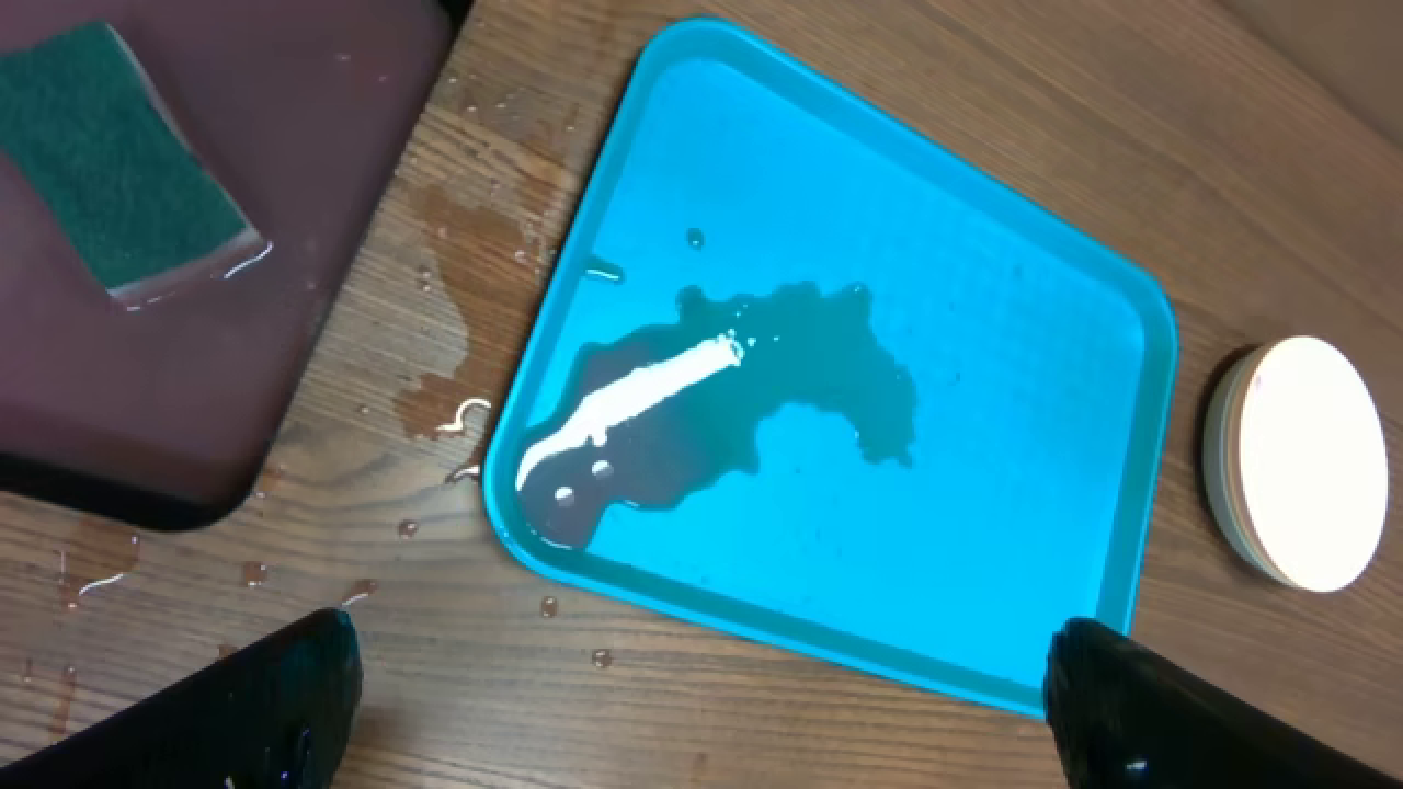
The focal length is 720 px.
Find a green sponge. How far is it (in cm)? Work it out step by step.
Position in the image: (137, 187)
Opposite edges: (47, 202), (167, 121)
Size in the image = sqrt((167 - 47)^2 + (202 - 121)^2) = 145 px
Physical size ≈ 5.0 cm
Distance from the camera = focal length * physical size / size in the image = 720 * 5.0 / 145 = 24.8 cm
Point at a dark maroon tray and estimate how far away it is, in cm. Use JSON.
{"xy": [132, 373], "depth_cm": 28.1}
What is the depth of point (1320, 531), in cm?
53.5
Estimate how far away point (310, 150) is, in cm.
31.1
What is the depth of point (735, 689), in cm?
37.0
